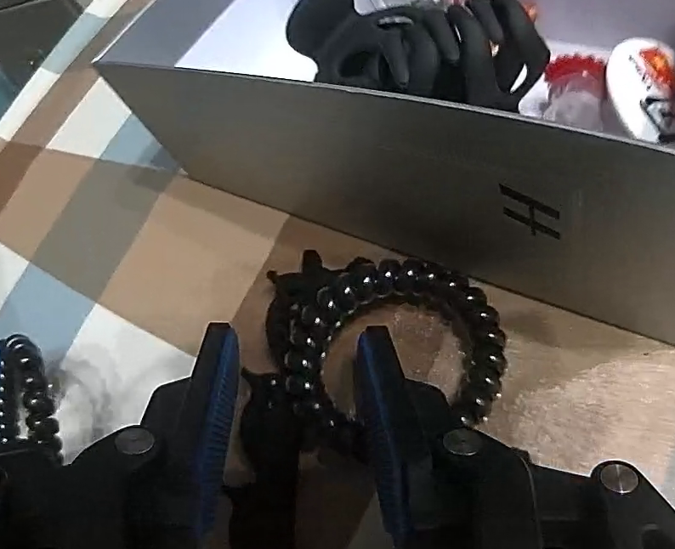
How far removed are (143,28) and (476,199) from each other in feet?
0.422

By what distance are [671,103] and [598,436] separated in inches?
3.50

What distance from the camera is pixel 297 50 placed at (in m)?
0.159

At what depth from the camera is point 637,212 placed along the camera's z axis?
77 mm

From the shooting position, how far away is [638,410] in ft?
0.343

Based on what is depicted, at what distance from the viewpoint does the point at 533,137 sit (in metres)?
0.076

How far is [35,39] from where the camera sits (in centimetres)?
46.6

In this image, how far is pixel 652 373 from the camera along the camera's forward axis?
107mm

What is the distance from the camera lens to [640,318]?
10.5 centimetres

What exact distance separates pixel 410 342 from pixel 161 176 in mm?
131

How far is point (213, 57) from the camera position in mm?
185

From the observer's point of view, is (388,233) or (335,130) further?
(388,233)

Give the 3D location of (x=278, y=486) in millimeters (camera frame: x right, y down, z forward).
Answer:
(-14, 53, 122)

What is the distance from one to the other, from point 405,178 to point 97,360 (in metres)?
0.128

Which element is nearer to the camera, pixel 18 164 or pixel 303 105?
pixel 303 105

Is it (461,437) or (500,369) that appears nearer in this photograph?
(461,437)

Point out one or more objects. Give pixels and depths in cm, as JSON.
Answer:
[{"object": "grey lid-like box", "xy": [453, 181], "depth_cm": 10.0}]

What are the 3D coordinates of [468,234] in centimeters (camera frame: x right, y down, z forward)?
(3.0, -0.8, 11.7)
